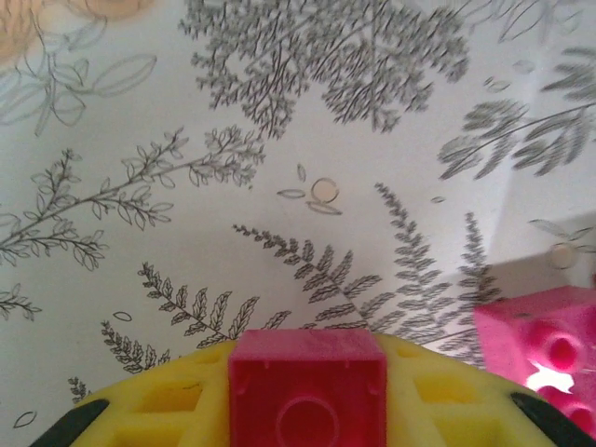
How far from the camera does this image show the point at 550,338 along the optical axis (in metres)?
0.082

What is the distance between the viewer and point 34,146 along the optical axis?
10.5 cm

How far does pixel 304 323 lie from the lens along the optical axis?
4.10 inches

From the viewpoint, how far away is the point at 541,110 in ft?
0.357

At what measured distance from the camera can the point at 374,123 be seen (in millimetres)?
108

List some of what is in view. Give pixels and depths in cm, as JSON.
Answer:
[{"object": "magenta-pink lego", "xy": [307, 392], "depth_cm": 7.0}]

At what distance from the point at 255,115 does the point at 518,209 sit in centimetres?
8.3

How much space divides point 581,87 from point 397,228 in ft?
0.236

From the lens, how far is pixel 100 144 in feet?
0.345

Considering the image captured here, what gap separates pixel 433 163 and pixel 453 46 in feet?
0.121

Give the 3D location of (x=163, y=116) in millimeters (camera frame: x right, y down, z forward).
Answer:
(-40, -32, 106)

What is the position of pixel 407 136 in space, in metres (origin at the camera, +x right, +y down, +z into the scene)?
(0.032, -0.026, 0.108)

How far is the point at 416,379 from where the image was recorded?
0.070m

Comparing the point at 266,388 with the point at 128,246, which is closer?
the point at 266,388

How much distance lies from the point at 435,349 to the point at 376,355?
0.043 m

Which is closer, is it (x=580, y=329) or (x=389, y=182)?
(x=580, y=329)

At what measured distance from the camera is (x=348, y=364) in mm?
70
